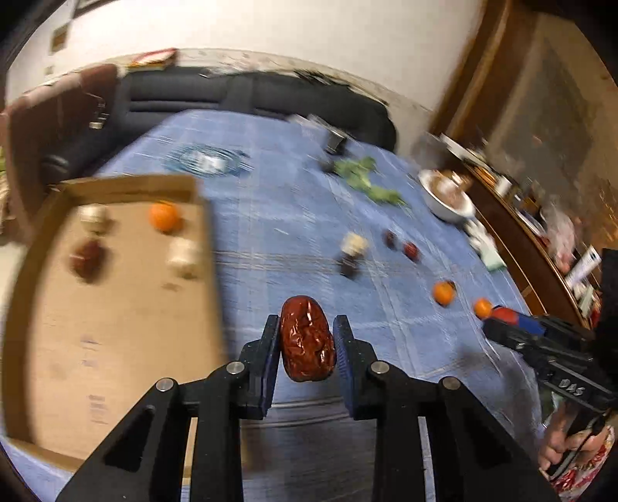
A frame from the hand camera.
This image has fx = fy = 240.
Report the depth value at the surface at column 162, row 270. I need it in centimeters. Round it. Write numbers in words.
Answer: twenty centimetres
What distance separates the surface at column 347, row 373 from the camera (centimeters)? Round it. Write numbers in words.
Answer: eight centimetres
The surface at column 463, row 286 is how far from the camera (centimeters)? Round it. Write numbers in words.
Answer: thirty-three centimetres
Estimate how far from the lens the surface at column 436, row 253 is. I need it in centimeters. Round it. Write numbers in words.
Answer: thirty-seven centimetres
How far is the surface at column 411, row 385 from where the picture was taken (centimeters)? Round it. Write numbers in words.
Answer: seven centimetres
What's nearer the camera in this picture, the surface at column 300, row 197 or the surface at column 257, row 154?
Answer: the surface at column 300, row 197
